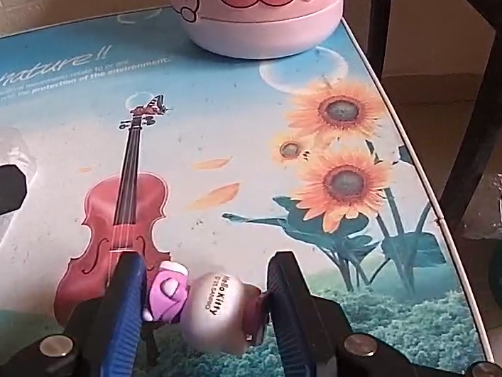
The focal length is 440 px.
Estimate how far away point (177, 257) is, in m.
0.155
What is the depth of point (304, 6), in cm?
21.3
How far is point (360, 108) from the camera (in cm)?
20.2
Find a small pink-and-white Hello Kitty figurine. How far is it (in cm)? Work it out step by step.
Pixel: (217, 311)
Edge pixels: (147, 296), (265, 325)
Size in the image = √((265 − 147)² + (325 − 296)²) = 122 px
Real size ≈ 3.2 cm
Distance from the camera = focal length × real size ÷ size in the image = 440 × 3.2 ÷ 122 = 11.5 cm
